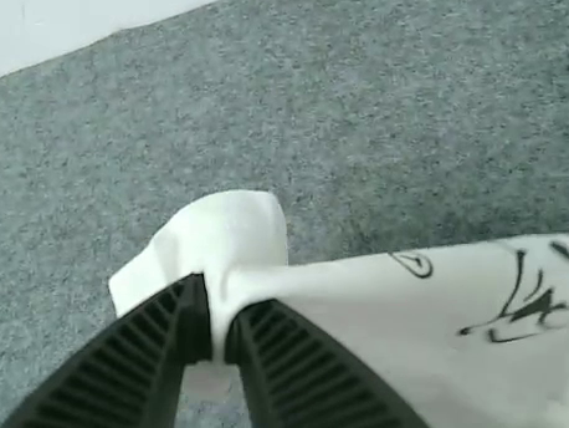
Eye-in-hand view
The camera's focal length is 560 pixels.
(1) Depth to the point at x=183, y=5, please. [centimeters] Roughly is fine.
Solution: About 49 centimeters.
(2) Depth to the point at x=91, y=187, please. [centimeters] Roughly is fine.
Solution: About 42 centimeters.
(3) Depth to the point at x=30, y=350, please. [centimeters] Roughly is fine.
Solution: About 37 centimeters.
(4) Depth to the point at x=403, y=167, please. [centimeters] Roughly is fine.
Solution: About 38 centimeters.
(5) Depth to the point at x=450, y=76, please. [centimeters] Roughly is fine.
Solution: About 41 centimeters.
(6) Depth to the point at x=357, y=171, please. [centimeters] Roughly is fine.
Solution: About 39 centimeters.
